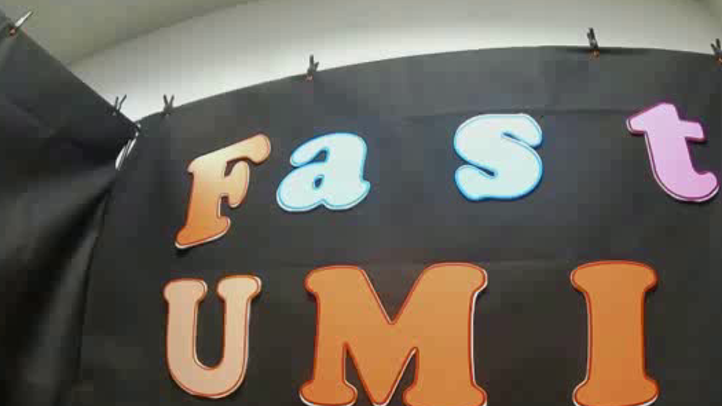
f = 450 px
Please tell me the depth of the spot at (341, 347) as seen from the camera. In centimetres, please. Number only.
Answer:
76
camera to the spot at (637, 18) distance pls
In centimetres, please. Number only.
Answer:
159
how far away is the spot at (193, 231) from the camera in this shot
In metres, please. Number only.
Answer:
1.08
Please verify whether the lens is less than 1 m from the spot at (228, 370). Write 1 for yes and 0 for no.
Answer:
1
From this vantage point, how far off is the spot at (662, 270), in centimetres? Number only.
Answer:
65
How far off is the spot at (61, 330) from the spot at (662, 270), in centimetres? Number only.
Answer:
144
